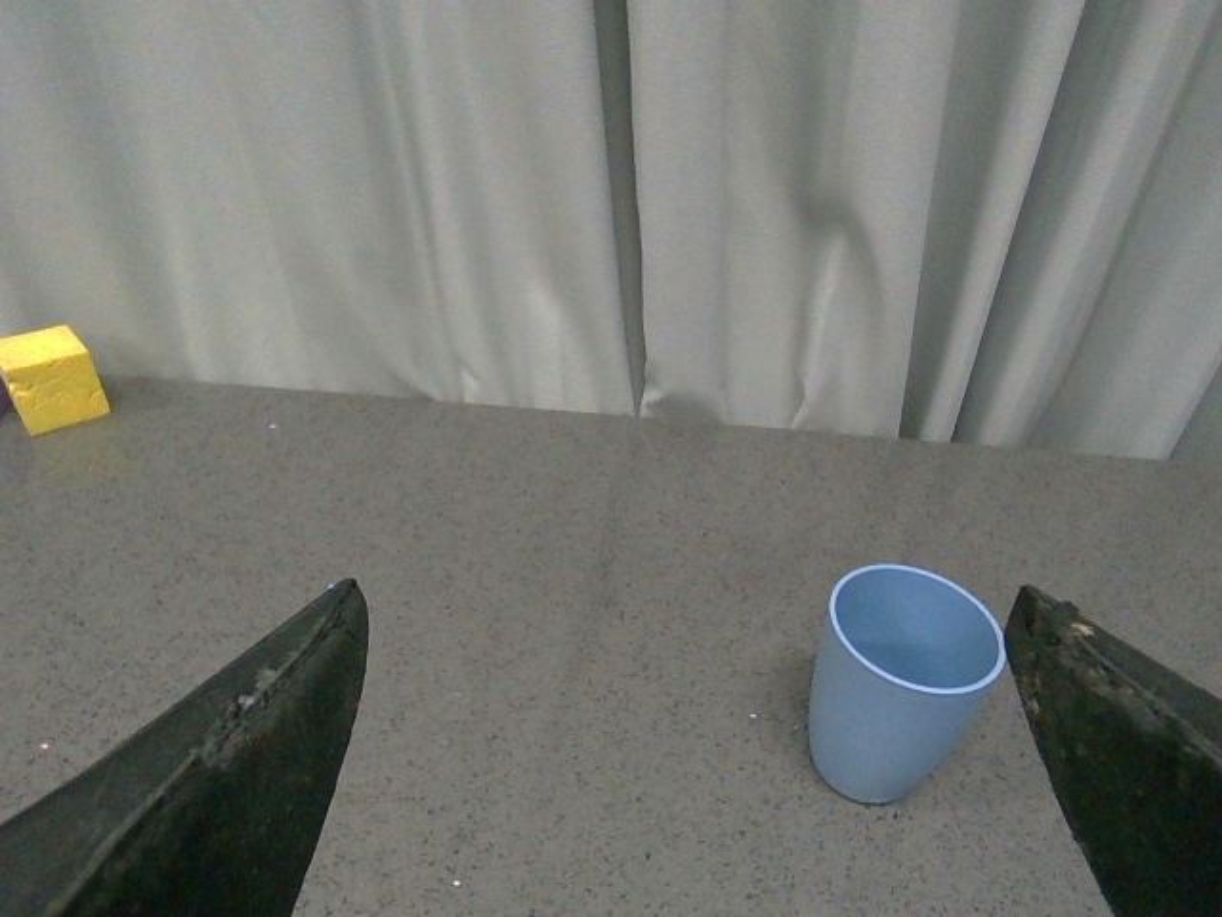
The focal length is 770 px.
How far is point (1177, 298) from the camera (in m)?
0.619
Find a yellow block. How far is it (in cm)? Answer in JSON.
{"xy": [52, 377], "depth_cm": 59.8}
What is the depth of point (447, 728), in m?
0.403
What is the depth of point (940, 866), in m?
0.359
